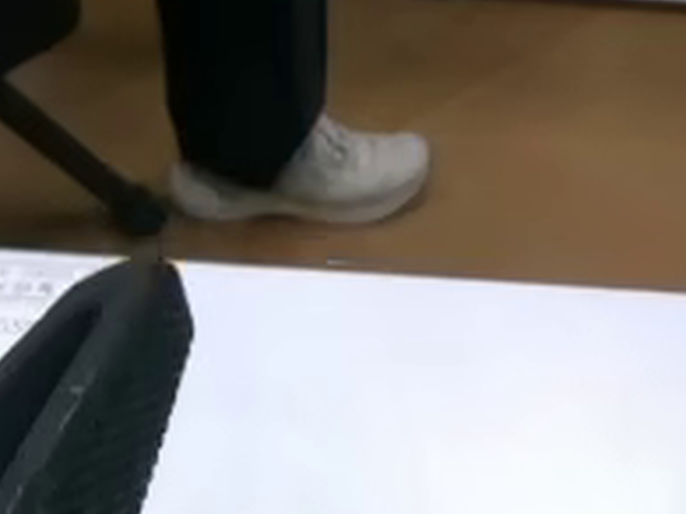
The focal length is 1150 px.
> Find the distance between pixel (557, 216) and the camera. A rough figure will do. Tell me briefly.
Pixel (557, 216) has a depth from the camera of 130 centimeters.
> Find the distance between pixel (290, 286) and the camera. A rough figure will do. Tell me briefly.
Pixel (290, 286) has a depth from the camera of 29 centimeters.
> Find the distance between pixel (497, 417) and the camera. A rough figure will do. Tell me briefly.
Pixel (497, 417) has a depth from the camera of 26 centimeters.
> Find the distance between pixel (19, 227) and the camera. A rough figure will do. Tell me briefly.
Pixel (19, 227) has a depth from the camera of 131 centimeters.
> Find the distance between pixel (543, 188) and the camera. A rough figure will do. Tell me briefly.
Pixel (543, 188) has a depth from the camera of 133 centimeters.
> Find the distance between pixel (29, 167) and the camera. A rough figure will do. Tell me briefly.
Pixel (29, 167) has a depth from the camera of 138 centimeters.
